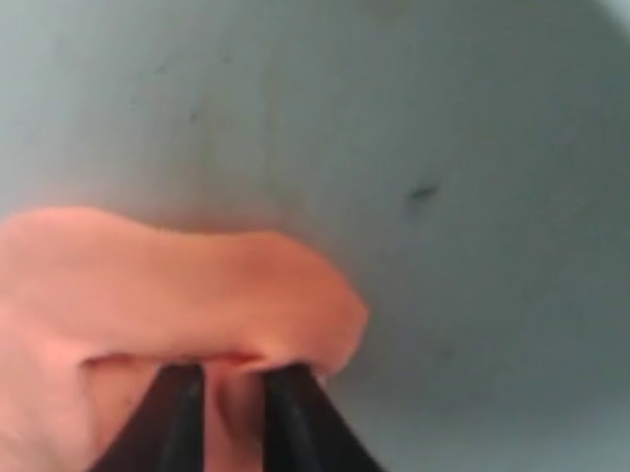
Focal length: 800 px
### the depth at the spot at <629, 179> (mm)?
128 mm.

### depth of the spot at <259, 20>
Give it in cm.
11.3 cm.

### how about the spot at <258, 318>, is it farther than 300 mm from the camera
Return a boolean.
False

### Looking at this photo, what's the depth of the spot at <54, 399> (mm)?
123 mm.

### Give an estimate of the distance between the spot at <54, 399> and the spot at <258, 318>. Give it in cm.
3.5 cm.

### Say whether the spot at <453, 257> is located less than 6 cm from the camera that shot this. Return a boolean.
False

